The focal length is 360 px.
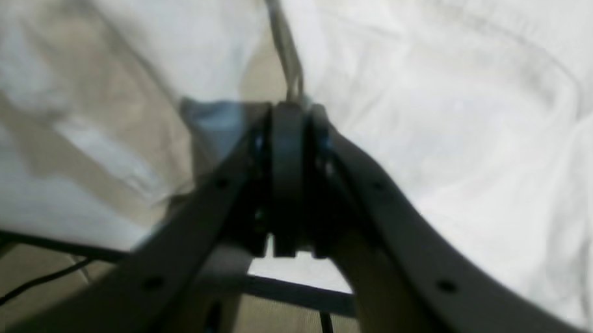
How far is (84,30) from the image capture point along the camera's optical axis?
0.124m

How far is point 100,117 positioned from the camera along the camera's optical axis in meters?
0.132

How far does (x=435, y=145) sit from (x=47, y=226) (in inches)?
6.41

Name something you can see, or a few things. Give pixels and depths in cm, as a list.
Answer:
- T-shirt [465, 85]: 13.8 cm

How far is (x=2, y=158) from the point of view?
13.7 cm

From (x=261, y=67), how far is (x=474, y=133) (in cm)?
8.9

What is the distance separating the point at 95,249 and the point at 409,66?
0.489 ft

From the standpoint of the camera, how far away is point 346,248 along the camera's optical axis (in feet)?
0.286

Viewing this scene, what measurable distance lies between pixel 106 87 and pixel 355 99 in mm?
92

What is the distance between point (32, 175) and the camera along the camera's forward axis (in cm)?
14.0

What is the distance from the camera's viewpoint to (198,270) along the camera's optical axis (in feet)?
0.204

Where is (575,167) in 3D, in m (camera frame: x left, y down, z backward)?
(-0.120, 0.000, -0.152)

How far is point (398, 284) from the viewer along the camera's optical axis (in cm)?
6.2

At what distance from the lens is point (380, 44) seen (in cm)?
13.0

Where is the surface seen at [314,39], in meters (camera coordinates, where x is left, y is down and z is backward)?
(-0.006, -0.043, -0.120)
